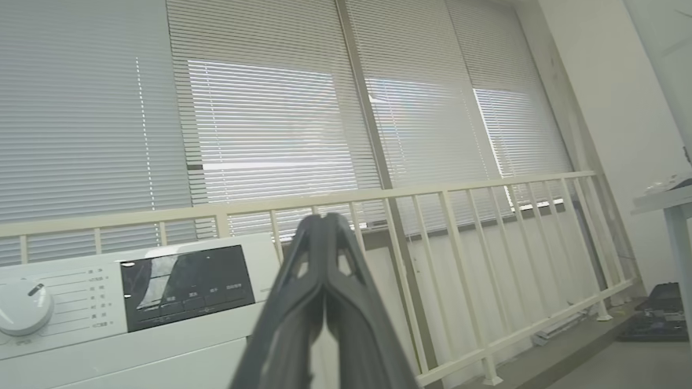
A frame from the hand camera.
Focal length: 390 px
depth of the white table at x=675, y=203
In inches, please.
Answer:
It's about 43.4 in away.
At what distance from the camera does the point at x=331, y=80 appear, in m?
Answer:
It's roughly 1.769 m from the lens.
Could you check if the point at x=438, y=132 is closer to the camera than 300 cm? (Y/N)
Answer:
Y
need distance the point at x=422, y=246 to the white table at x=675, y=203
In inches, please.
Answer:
About 36.2 in apart.
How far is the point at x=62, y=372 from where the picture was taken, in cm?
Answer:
Roughly 39.6 cm.
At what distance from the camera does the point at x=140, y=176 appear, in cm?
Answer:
Close to 123.7 cm.
